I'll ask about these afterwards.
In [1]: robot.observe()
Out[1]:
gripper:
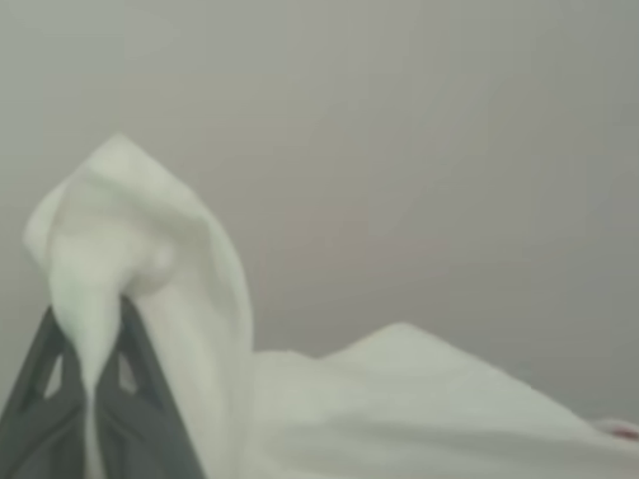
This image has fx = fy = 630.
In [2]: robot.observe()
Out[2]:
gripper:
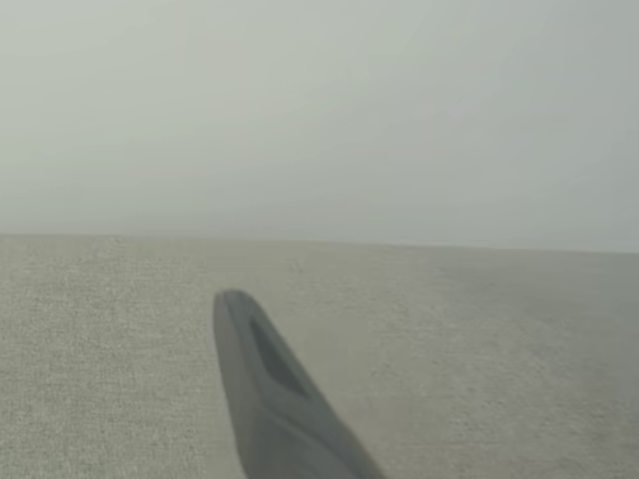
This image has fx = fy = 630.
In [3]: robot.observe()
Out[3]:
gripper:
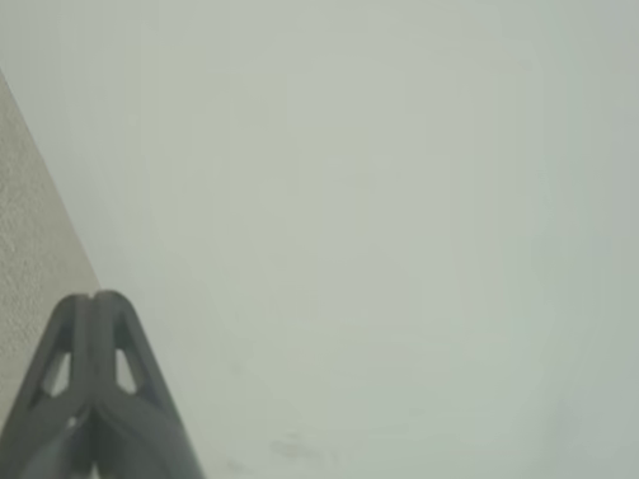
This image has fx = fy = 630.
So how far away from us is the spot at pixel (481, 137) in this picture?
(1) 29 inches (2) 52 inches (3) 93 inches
(1)
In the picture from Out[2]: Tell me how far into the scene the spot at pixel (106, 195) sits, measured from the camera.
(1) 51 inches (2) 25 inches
(2)
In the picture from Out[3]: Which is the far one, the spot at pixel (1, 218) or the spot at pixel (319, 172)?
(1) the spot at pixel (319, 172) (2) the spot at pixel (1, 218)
(1)
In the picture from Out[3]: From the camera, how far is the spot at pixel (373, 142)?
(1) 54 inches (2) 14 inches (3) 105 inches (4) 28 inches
(4)
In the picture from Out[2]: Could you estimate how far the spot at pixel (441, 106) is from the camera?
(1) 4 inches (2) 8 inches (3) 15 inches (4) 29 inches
(4)
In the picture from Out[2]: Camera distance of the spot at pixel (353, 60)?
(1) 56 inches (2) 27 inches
(2)
